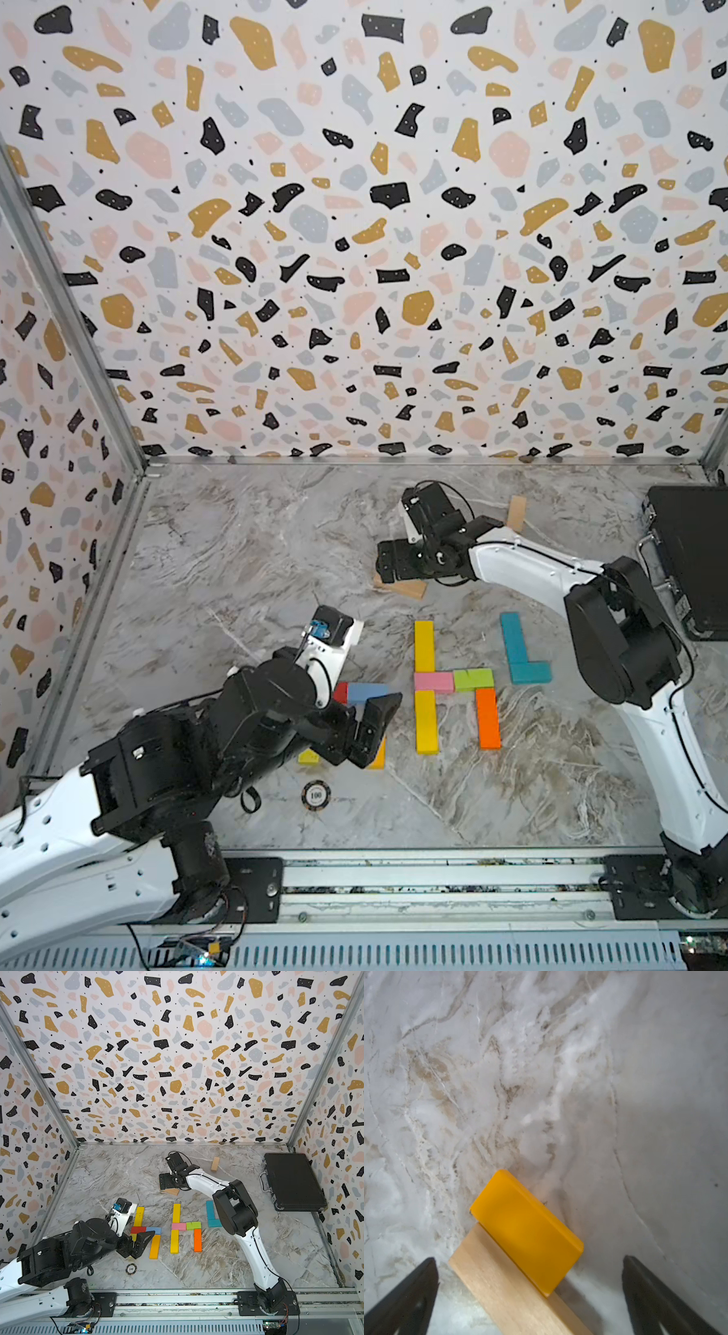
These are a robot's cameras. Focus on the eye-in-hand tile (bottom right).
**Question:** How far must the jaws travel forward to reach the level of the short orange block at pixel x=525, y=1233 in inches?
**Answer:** 0.6 in

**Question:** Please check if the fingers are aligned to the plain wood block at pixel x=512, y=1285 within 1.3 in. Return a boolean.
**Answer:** True

